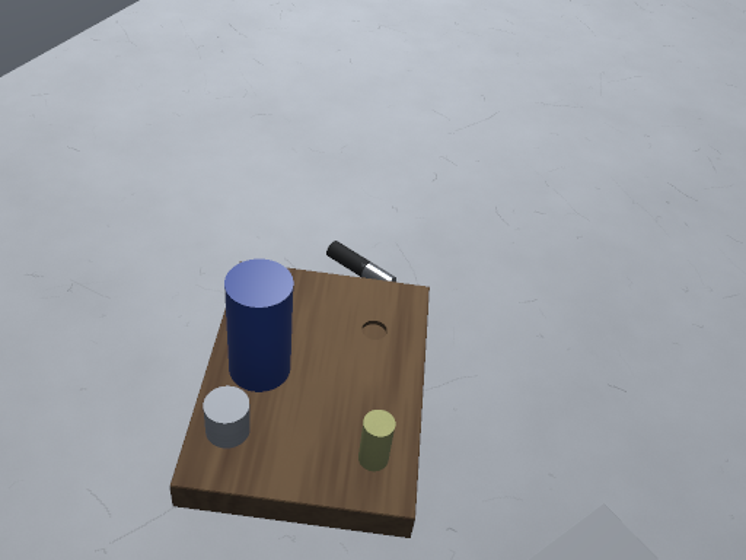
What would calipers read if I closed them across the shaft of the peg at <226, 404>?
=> 2.0 centimetres.
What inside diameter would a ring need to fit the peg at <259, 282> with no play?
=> 2.9 centimetres.
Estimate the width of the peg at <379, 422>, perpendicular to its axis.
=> 1.4 centimetres.
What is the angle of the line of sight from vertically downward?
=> 45°.
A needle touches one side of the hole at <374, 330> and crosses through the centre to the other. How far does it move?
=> 1.3 centimetres.
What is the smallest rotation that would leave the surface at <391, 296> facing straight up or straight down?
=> 0°.
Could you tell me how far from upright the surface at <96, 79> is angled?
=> 90°.
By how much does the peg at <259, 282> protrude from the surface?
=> 5.8 centimetres.
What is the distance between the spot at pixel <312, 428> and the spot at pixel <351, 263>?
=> 12.0 centimetres.
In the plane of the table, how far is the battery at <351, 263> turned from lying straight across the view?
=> 38°.
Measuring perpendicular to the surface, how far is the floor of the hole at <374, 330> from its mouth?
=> 0.3 centimetres.
